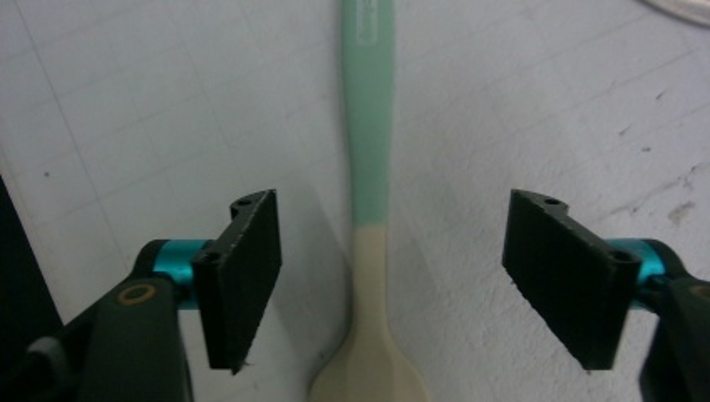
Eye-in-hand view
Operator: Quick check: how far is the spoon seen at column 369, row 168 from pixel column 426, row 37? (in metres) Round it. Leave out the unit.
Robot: 0.05
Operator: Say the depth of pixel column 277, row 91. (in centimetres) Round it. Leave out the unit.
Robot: 13
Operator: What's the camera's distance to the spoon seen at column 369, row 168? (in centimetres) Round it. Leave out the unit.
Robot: 13
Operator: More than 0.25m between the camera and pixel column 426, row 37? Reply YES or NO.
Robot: NO
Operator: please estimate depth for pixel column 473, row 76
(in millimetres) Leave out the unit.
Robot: 125
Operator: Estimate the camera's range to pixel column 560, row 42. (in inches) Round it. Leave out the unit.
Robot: 5
